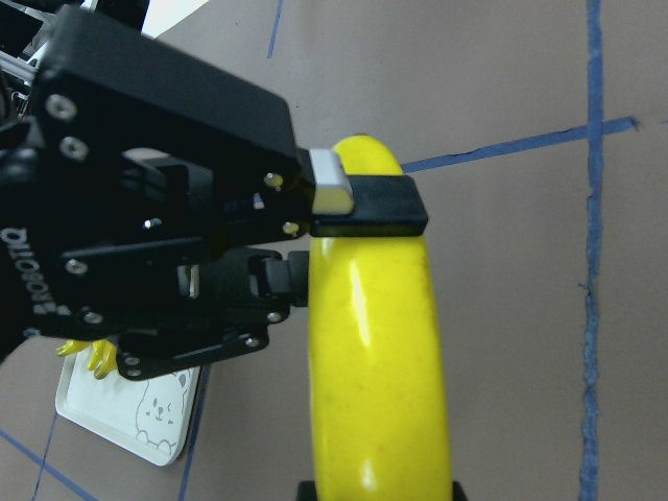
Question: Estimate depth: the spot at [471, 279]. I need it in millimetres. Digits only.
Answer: 359

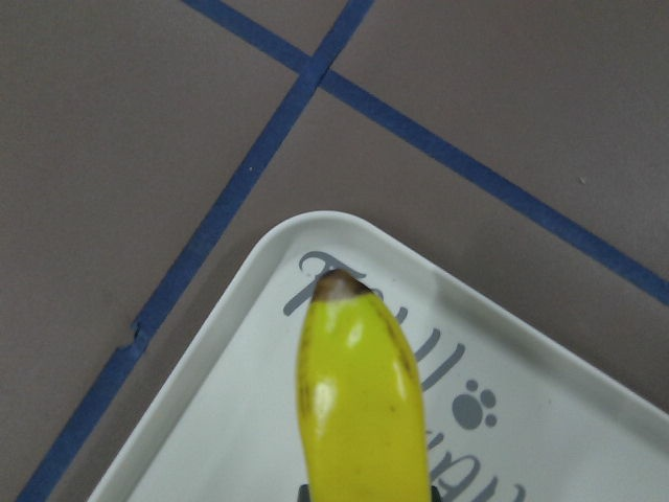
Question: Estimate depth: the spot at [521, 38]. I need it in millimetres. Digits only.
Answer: 222

